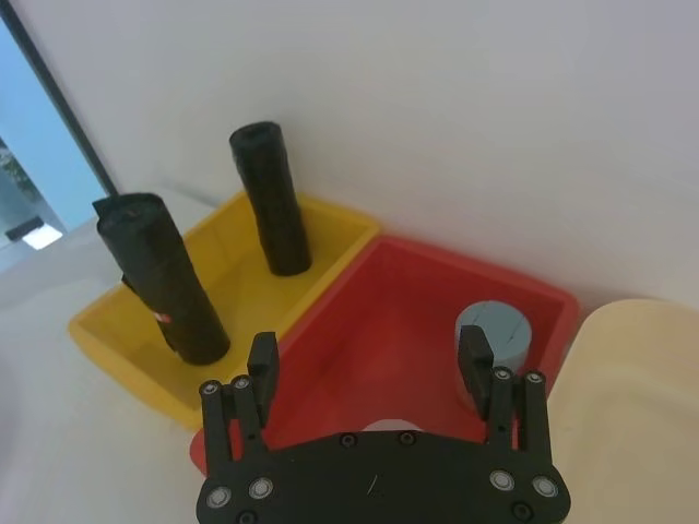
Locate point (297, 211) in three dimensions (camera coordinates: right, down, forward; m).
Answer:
(-0.055, -0.052, 0.437)

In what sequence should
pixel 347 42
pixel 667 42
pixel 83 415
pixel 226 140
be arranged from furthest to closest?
pixel 226 140
pixel 83 415
pixel 347 42
pixel 667 42

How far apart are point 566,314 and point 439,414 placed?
0.405 feet

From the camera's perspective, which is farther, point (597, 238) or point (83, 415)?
point (83, 415)

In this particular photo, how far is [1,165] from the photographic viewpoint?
159.2cm

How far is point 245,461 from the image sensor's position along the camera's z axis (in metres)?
0.11

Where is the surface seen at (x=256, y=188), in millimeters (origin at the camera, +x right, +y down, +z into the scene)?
(-89, -69, 400)

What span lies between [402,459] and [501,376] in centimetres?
5.6

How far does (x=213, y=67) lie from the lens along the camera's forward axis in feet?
1.41

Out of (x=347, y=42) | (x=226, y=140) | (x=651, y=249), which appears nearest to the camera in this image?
(x=651, y=249)

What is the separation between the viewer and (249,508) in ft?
0.33

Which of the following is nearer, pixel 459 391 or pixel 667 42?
pixel 667 42

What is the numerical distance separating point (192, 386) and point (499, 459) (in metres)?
0.34

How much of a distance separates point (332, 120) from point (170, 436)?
0.31 meters

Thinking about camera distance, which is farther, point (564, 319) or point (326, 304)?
point (326, 304)

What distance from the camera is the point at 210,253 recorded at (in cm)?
47.0

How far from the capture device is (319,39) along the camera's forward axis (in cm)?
34.3

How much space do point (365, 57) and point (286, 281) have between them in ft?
0.80

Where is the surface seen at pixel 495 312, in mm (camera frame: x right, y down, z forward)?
(101, 36, 301)

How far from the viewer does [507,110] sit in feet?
0.94

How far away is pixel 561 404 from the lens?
0.33 metres

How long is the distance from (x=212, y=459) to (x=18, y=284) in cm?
53.5

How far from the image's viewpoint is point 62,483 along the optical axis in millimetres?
343
